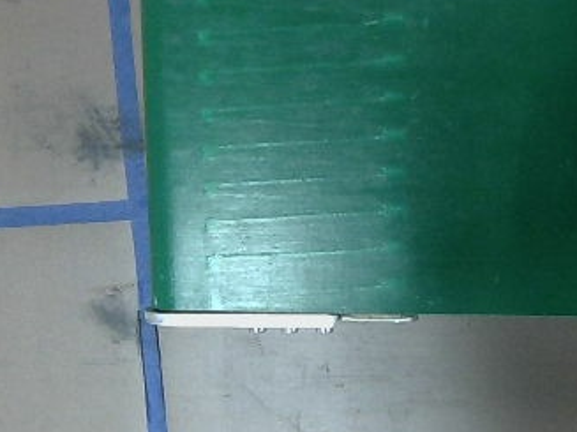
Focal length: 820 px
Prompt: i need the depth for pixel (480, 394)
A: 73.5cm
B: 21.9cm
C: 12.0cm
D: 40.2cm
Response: D

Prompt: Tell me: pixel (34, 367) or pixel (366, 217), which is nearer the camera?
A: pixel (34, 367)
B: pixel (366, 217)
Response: B

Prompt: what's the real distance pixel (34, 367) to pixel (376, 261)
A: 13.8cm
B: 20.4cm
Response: B

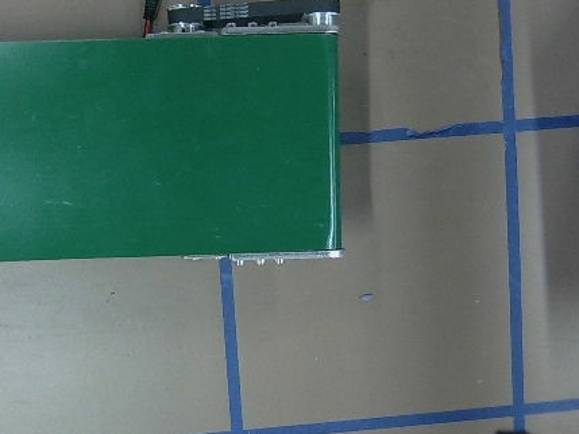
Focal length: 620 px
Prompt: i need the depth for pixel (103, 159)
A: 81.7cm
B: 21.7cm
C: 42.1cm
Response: C

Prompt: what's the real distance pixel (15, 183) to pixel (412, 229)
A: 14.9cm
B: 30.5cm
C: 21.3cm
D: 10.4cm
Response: B

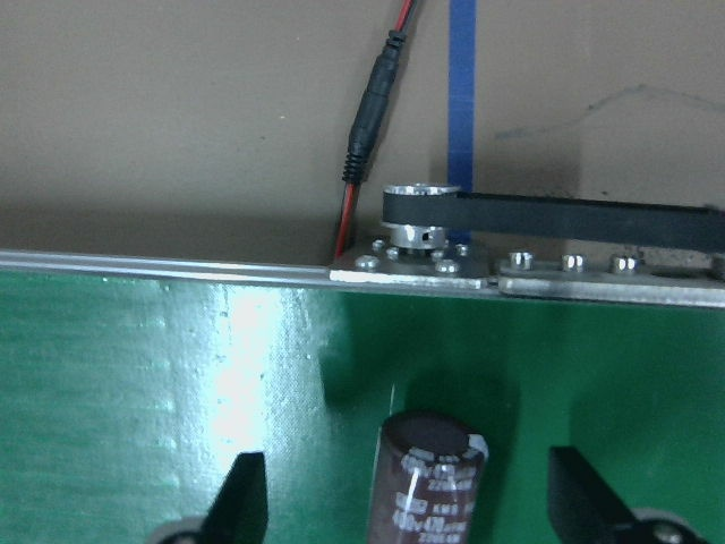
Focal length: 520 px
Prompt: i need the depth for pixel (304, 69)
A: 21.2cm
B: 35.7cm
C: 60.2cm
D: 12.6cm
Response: A

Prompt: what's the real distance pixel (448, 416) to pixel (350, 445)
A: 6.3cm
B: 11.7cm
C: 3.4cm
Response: C

